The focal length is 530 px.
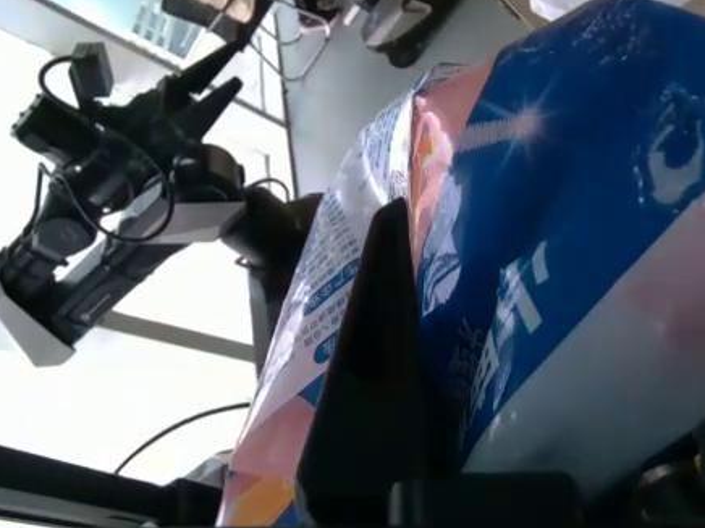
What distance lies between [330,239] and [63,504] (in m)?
0.309

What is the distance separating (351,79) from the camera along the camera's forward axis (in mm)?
2624

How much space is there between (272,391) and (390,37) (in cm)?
211.3

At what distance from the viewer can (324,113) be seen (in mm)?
2770

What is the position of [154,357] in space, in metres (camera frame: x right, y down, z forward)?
(-0.635, 0.302, 1.752)

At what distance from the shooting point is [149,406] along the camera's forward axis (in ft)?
5.444

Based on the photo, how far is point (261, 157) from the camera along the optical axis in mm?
2927

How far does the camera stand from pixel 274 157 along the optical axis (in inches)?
117.23

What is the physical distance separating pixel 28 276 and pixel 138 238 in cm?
17.0

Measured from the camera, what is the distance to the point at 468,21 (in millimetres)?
1943

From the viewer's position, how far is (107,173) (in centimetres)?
54.2

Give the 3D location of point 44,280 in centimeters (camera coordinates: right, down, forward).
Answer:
(-35.9, 1.9, 63.8)

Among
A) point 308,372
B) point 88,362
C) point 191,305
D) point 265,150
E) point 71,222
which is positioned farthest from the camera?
point 265,150

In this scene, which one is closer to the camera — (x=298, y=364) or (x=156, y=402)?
(x=298, y=364)

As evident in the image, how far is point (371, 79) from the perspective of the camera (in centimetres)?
245.9

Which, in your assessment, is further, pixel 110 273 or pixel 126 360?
pixel 126 360
